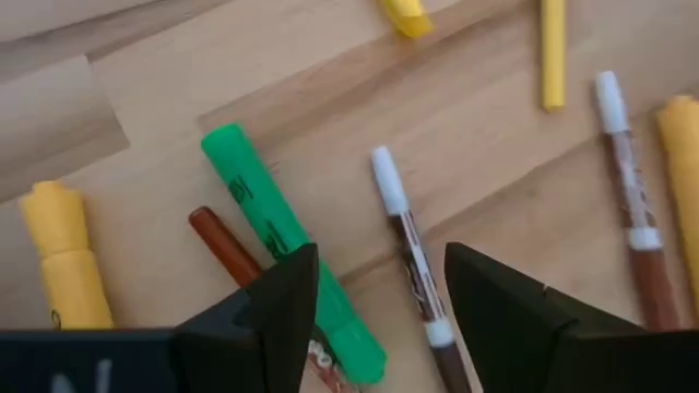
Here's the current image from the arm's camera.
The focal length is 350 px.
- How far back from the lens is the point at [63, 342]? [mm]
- That's 35 millimeters.
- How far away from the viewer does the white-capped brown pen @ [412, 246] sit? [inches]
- Approximately 6.2 inches.
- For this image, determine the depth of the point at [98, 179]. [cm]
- I'd say 14.5 centimeters.
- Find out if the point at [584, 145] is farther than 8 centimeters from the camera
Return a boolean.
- True
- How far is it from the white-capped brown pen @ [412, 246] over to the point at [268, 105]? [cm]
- Straight line: 9.0 centimeters.
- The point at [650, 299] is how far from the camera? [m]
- 0.175 meters, roughly.
